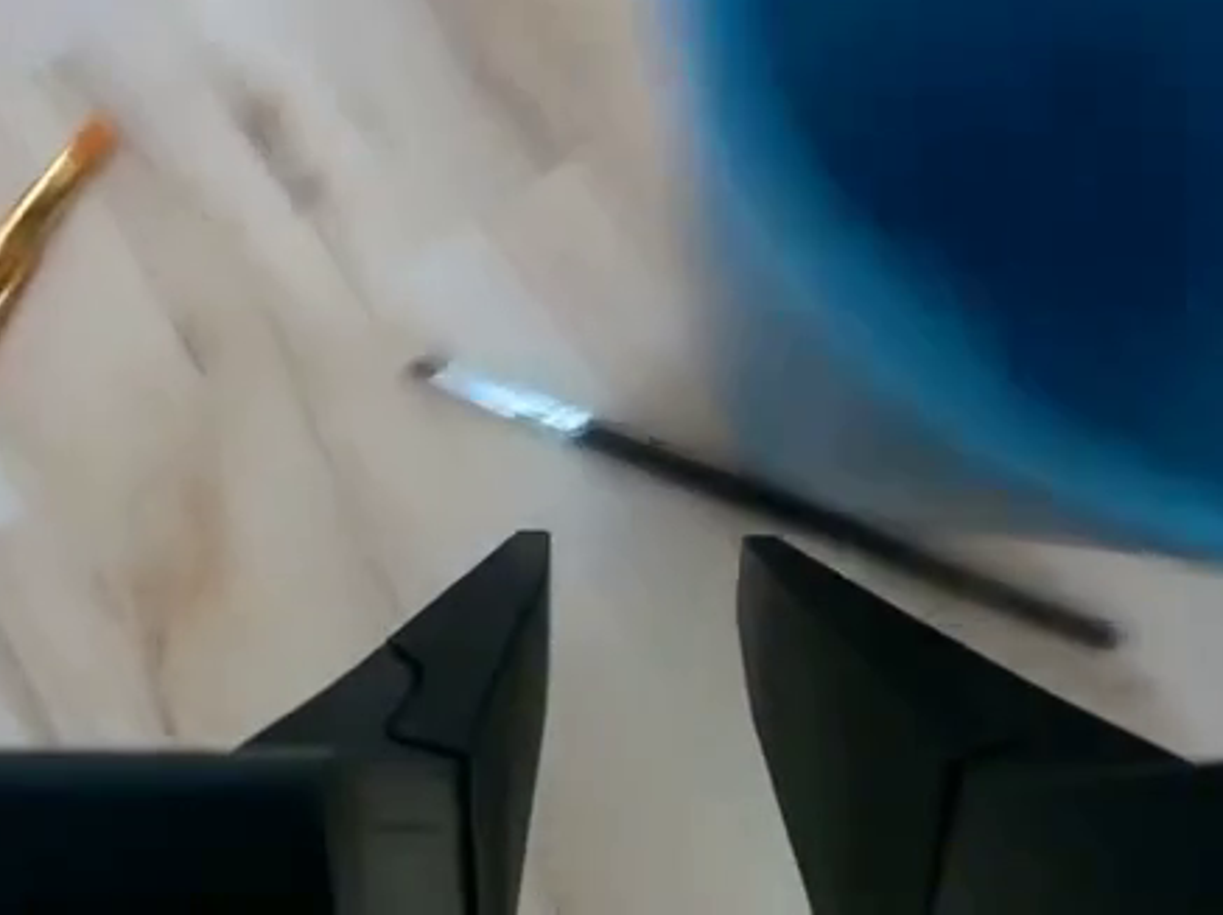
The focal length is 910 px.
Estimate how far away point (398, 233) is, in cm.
18.8
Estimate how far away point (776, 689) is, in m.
0.089
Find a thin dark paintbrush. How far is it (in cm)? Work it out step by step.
Position in the image: (757, 499)
Edge pixels: (414, 363), (1121, 639)
Apparent span = sqrt((1121 - 414)^2 + (639 - 363)^2) = 759 px
True span ≈ 14.2 cm
Depth = focal length * true span / apparent span = 910 * 14.2 / 759 = 17.0 cm
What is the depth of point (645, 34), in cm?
19.3
